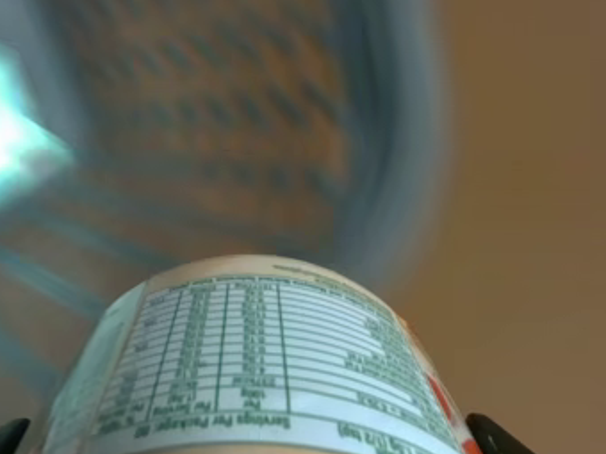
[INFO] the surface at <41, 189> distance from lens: 14.1 in
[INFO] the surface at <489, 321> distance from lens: 25.0 in
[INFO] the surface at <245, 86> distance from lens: 11.3 in
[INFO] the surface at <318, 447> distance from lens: 2.4 in
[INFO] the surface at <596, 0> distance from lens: 16.9 in
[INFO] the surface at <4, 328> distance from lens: 15.2 in
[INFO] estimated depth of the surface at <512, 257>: 22.8 in
